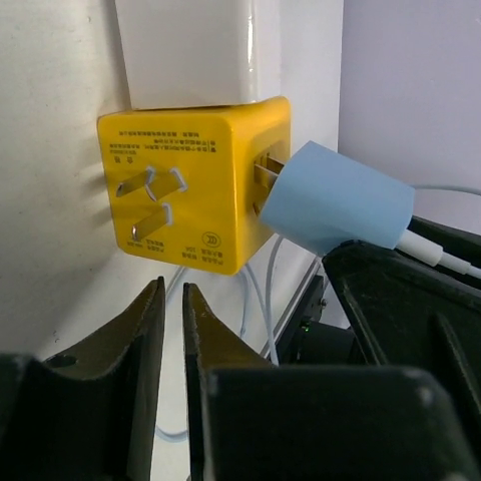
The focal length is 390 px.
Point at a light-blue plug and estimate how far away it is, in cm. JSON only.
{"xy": [327, 200], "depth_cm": 12.3}
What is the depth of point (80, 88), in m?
0.146
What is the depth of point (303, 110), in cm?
37.4
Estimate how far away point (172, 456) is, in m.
0.255
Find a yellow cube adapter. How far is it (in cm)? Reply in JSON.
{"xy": [186, 197], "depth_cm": 14.6}
